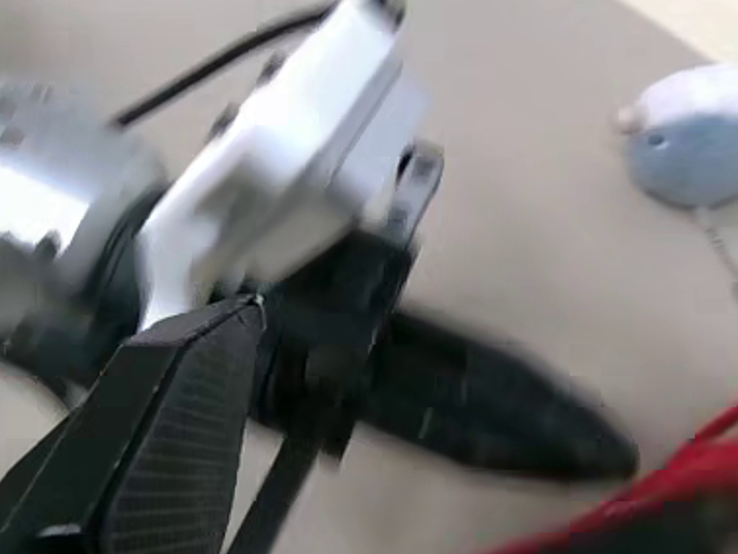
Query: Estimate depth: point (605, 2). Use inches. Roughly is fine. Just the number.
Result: 22
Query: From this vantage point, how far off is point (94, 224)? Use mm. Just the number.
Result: 184
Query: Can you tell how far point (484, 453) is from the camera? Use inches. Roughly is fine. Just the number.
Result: 7
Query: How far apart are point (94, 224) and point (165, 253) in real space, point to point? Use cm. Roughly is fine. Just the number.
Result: 3
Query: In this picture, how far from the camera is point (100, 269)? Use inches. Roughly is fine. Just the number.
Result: 7
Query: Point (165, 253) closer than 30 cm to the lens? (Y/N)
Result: Y
